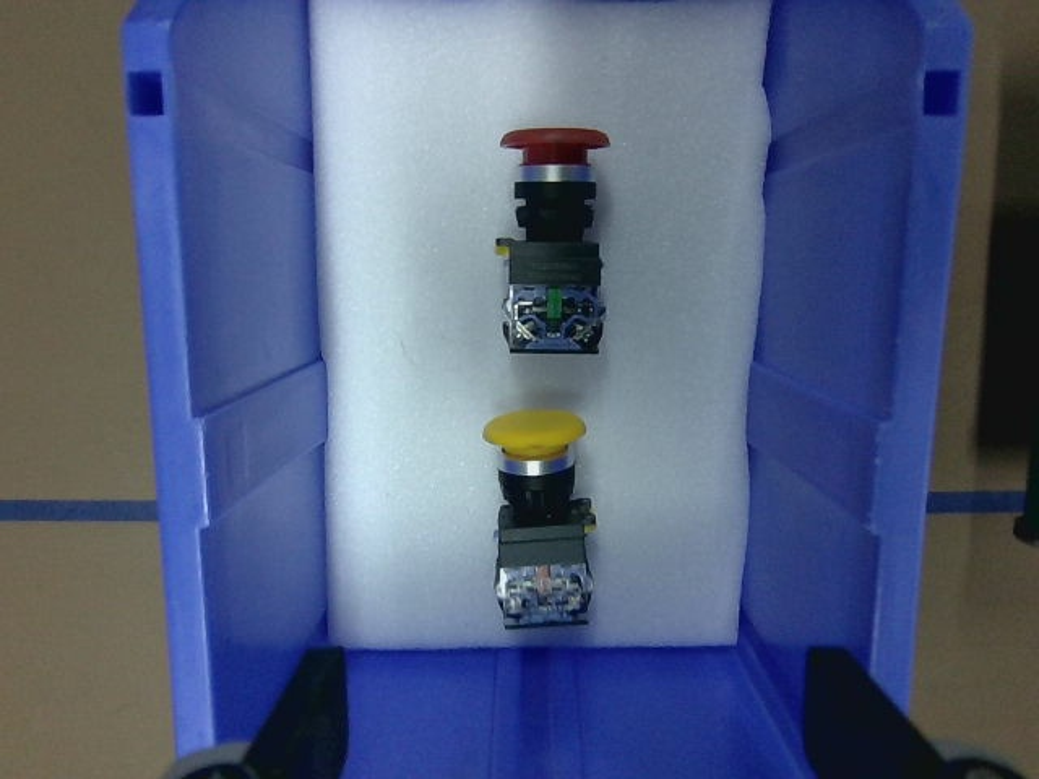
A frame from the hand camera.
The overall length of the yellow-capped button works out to 38 mm.
